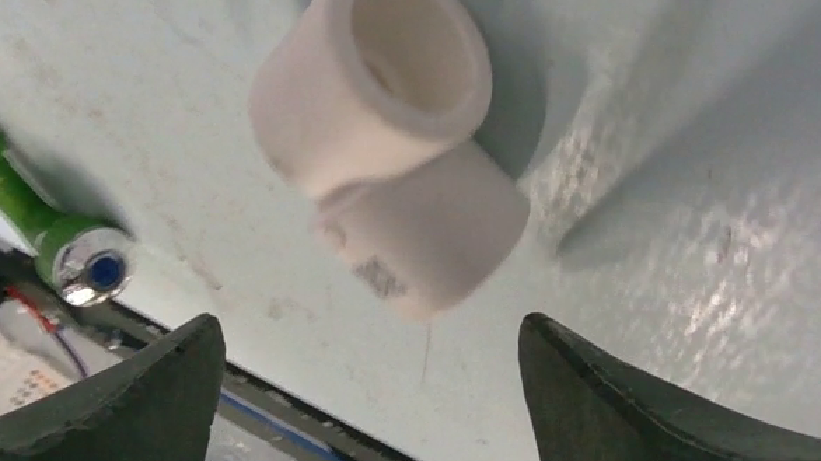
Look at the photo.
[request] Would it be false to say the green faucet near 25,212 is to the left of the stubby white elbow pipe fitting near 390,121 from the camera's view?
[reply] No
[request] Does moving the green faucet near 25,212 leftward, as the camera sees it, eat into the gap between it and the stubby white elbow pipe fitting near 390,121?
[reply] No
[request] Relative to the green faucet near 25,212, does the stubby white elbow pipe fitting near 390,121 belong to the foreground or the background of the shot?
[reply] The foreground
